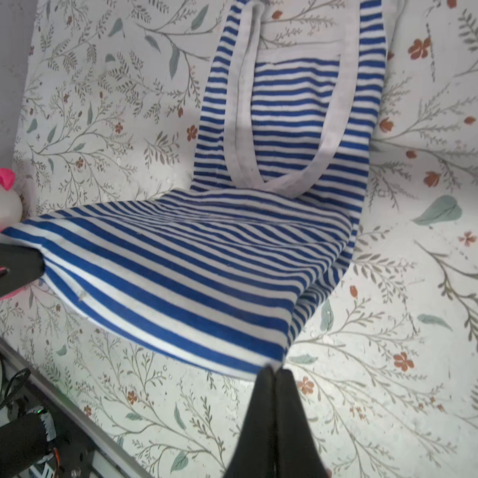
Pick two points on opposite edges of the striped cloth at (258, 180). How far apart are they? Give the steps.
True size ≈ 26.5 cm
Edge pixels: (109, 330), (385, 54)
Apparent size = sqrt((385 - 109)^2 + (330 - 54)^2) = 390 px
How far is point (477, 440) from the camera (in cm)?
19.3
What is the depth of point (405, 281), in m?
0.21
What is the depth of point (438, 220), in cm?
20.8
